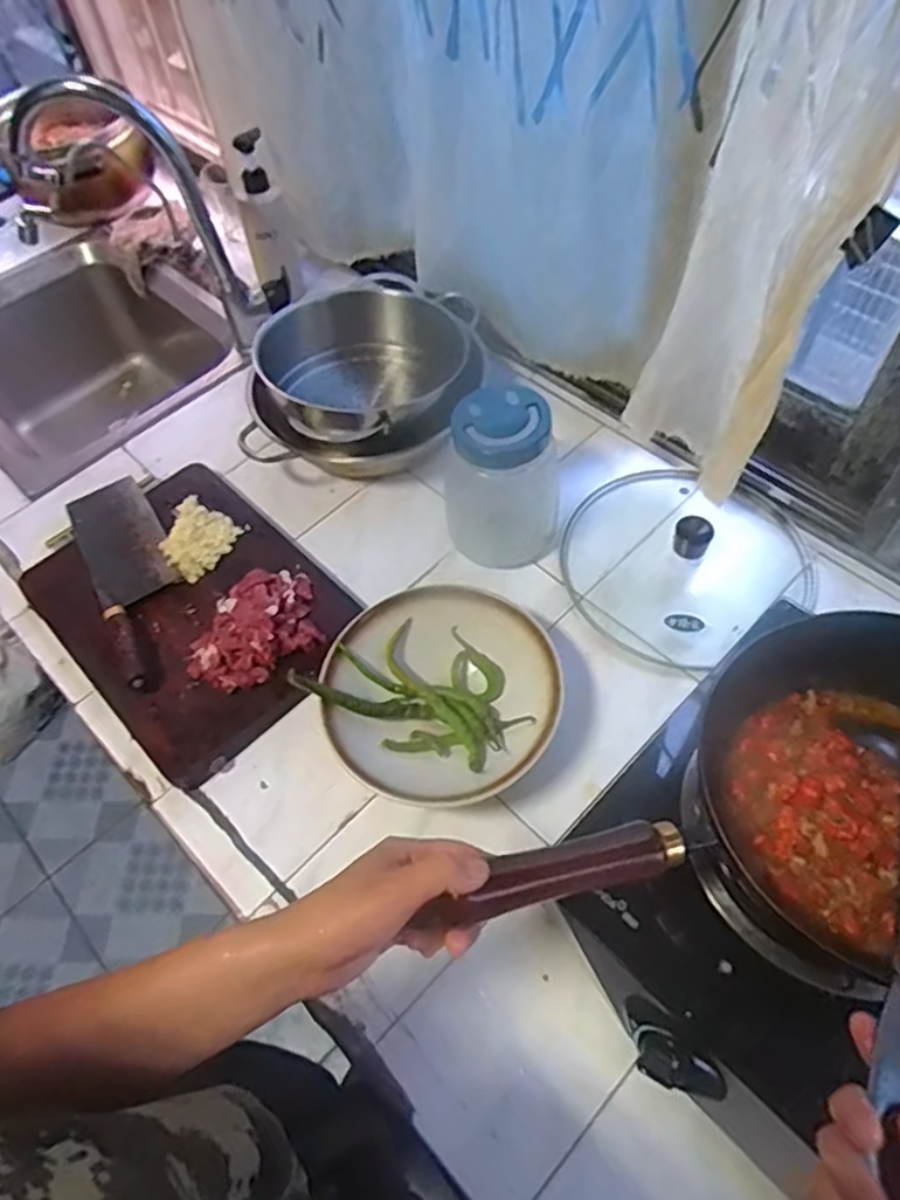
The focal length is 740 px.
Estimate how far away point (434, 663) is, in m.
0.658
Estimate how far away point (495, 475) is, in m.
0.715
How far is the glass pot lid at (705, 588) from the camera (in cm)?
77.6
